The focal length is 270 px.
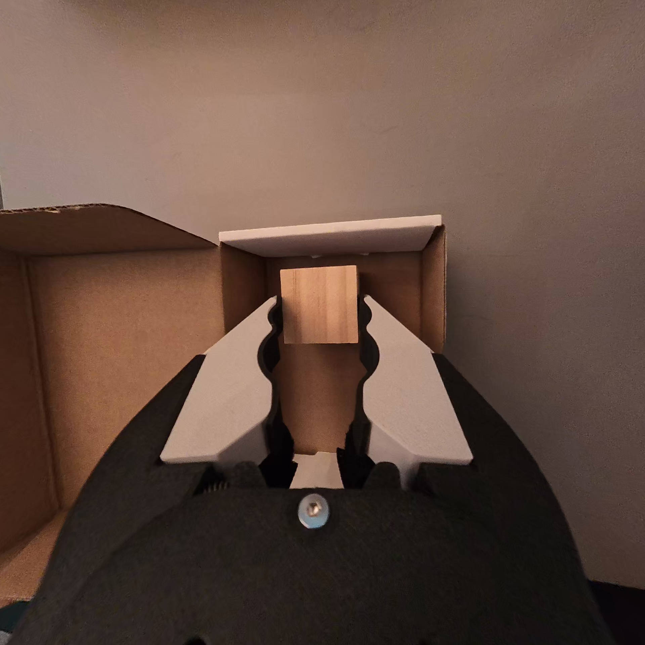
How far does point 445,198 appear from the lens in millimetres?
158

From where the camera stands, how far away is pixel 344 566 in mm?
43

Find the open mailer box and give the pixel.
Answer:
(432, 296)

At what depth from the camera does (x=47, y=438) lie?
148 mm

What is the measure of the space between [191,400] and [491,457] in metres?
0.078

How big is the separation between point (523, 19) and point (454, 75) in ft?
0.126

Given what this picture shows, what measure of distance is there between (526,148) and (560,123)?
1.9cm

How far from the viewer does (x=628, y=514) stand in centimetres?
15.2

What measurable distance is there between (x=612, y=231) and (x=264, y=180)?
201 millimetres

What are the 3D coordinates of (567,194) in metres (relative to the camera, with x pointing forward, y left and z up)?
(0.145, -0.131, 0.068)

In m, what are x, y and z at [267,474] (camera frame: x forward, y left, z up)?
(0.171, 0.035, -0.096)

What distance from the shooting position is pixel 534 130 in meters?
0.145

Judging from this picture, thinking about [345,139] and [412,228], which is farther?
[345,139]

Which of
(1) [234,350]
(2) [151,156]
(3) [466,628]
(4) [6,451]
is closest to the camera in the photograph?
(3) [466,628]

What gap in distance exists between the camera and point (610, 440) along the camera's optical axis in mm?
151

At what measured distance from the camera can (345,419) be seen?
184mm

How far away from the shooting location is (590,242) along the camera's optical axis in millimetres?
144

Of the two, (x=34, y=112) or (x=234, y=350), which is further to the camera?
(x=34, y=112)

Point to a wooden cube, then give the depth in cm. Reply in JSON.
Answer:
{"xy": [319, 303], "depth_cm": 13.8}
